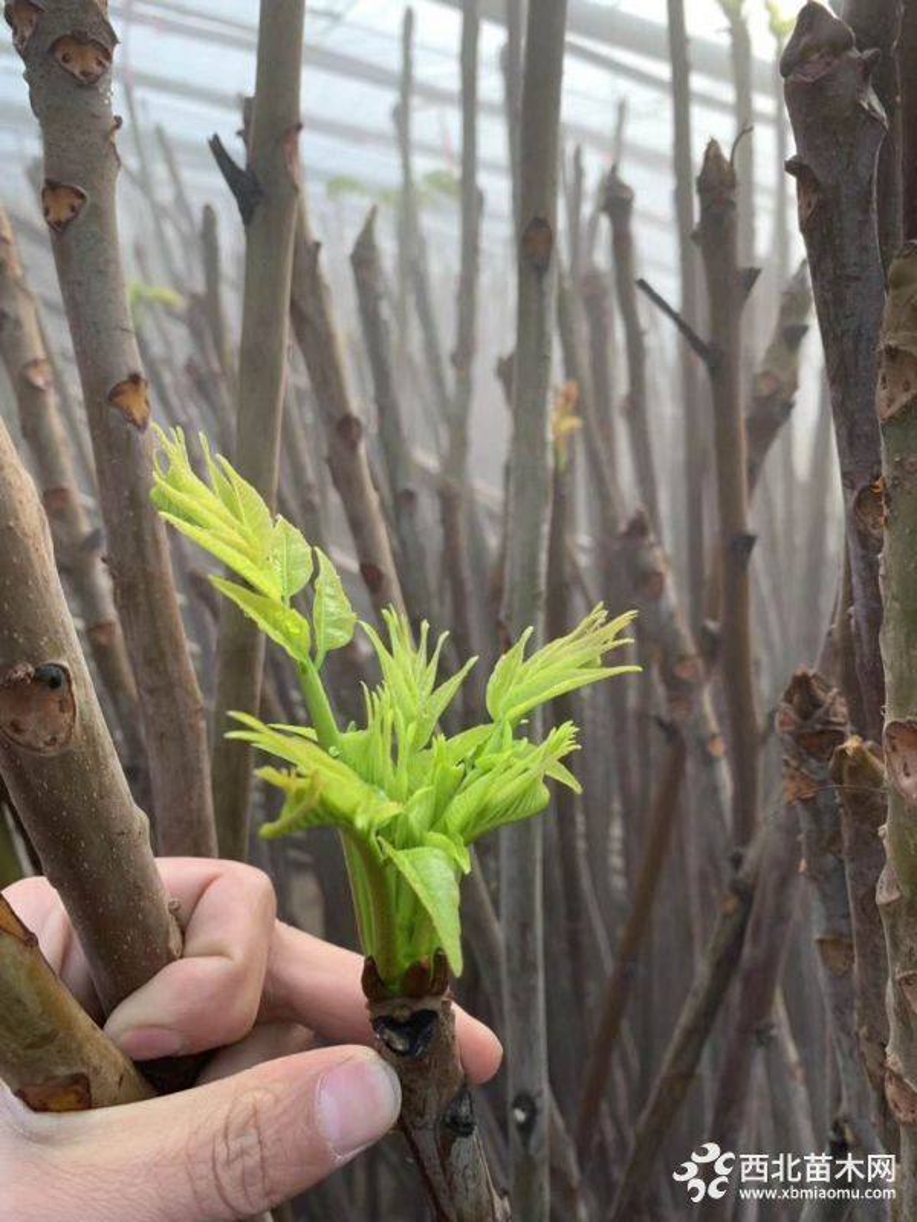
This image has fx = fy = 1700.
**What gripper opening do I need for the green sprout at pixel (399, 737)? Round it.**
Probably around 6 cm.

